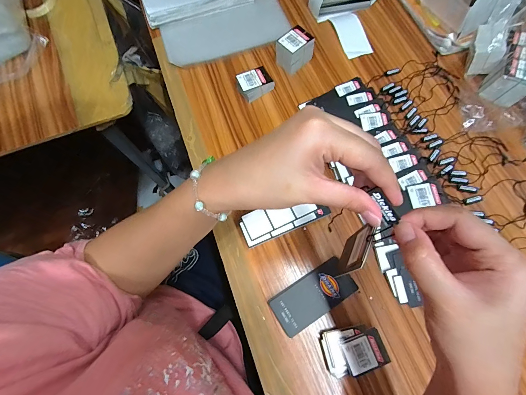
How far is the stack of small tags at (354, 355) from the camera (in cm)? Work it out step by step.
Edge pixels: (322, 353), (387, 353)
Actual size ≈ 8.0 cm
Size in pixels = 387 - 322 = 65 px
Focal length ≈ 270 px
Depth = focal length * actual size / size in pixels = 270 * 8.0 / 65 = 33.2 cm
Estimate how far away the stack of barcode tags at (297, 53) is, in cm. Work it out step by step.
Edge pixels: (278, 64), (313, 36)
Actual size ≈ 7.6 cm
Size in pixels = sqrt((313 - 278)^2 + (64 - 36)^2) = 45 px
Depth = focal length * actual size / size in pixels = 270 * 7.6 / 45 = 45.6 cm
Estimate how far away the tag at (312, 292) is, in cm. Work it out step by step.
Edge pixels: (280, 325), (350, 275)
Actual size ≈ 11.1 cm
Size in pixels = sqrt((350 - 280)^2 + (325 - 275)^2) = 86 px
Depth = focal length * actual size / size in pixels = 270 * 11.1 / 86 = 34.8 cm
